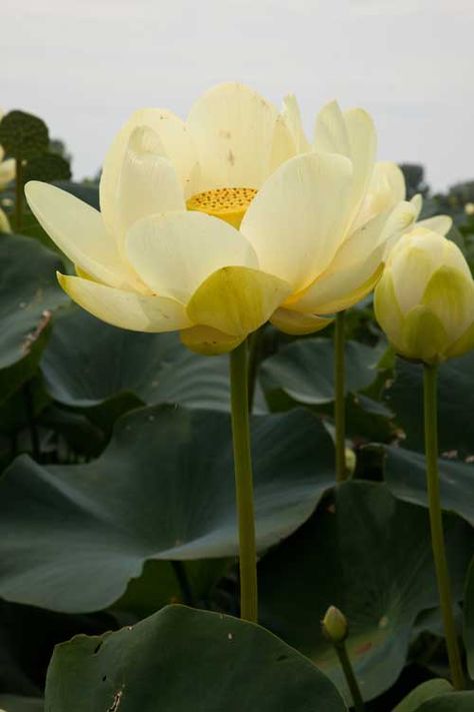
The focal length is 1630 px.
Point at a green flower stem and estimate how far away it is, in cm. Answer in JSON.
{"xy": [438, 523], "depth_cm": 97.7}
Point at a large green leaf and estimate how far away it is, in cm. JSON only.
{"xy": [127, 369], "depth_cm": 157.0}
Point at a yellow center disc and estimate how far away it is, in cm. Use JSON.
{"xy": [223, 203], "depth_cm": 90.2}
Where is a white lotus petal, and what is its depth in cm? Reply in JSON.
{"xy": [300, 216], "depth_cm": 84.1}
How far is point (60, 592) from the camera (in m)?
1.113
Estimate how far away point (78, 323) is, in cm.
160.1
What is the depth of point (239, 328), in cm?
85.7
